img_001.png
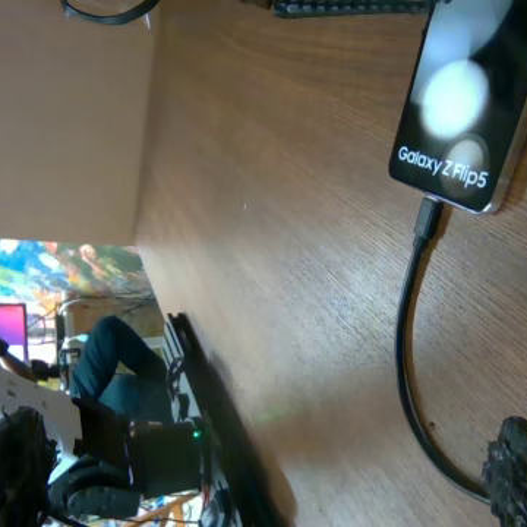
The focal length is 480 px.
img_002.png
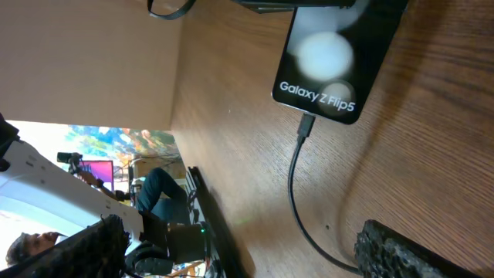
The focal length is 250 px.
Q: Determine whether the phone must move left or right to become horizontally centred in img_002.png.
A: Left.
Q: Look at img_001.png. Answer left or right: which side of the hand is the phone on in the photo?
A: Right.
